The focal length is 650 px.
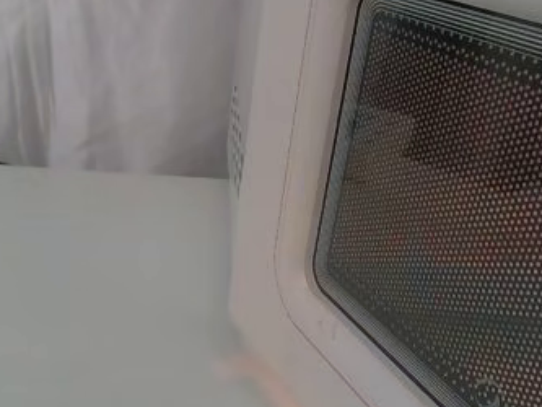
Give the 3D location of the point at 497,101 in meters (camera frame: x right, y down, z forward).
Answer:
(0.073, -0.033, 0.208)

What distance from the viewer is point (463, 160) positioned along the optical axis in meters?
0.22

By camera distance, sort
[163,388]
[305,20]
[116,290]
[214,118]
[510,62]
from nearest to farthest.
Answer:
[510,62]
[305,20]
[163,388]
[116,290]
[214,118]

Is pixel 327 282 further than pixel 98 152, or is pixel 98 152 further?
pixel 98 152

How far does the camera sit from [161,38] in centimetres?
57.5

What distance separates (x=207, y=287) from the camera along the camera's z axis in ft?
1.33

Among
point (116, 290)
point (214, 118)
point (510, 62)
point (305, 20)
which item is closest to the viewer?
point (510, 62)

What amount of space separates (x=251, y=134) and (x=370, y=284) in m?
0.09

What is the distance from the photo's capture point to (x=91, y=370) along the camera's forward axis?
0.33 metres

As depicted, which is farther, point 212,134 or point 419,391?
point 212,134

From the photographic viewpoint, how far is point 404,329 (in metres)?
0.25

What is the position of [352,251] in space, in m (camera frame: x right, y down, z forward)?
(0.035, 0.021, 0.279)

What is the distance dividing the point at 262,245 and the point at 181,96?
0.32 metres

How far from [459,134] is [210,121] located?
1.347ft

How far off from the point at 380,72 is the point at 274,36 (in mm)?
52

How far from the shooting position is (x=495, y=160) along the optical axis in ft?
0.69

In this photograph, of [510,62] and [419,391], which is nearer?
[510,62]

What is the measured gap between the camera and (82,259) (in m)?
0.42

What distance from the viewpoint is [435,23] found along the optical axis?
0.22 meters

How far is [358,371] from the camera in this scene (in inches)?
10.78

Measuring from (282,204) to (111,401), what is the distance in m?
0.12

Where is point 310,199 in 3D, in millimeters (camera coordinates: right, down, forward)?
(18, -2, 300)

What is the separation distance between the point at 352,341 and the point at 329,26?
0.13 m
